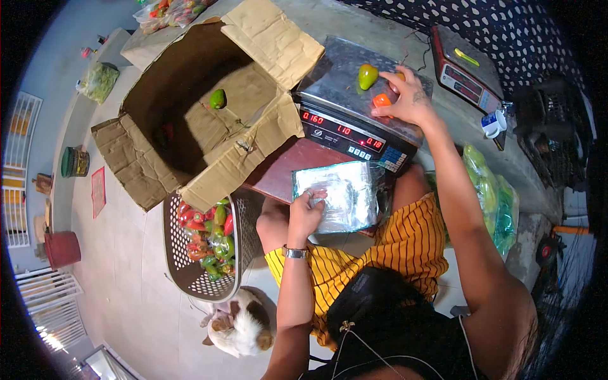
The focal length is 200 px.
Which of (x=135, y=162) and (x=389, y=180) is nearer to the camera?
(x=135, y=162)

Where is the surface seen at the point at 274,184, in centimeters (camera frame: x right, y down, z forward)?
(-7.5, -1.1, 52.6)

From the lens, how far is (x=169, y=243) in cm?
57.7

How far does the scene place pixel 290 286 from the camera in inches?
15.55

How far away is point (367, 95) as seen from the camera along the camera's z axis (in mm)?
423

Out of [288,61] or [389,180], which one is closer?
[288,61]

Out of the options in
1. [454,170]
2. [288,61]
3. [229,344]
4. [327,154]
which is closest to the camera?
[454,170]

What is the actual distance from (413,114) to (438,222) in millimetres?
281

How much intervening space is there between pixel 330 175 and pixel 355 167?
2.74 inches

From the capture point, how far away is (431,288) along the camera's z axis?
37.2 centimetres

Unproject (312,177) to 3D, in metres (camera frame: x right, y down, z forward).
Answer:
(0.027, -0.031, 0.524)

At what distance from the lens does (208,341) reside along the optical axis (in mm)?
647

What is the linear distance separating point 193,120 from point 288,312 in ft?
1.981

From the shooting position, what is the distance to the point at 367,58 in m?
0.418

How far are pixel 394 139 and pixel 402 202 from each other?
0.169m

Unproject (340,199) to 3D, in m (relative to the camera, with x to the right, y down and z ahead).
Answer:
(0.101, 0.029, 0.515)

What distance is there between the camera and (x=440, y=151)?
289 millimetres

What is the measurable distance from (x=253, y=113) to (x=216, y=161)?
232mm

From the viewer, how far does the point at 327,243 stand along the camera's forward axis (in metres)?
1.017

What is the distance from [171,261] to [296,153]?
600 mm

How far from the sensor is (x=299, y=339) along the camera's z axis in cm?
31.1

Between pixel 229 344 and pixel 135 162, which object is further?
pixel 229 344

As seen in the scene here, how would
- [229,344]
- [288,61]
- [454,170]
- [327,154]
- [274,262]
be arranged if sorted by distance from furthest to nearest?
[229,344] > [327,154] > [274,262] > [288,61] > [454,170]
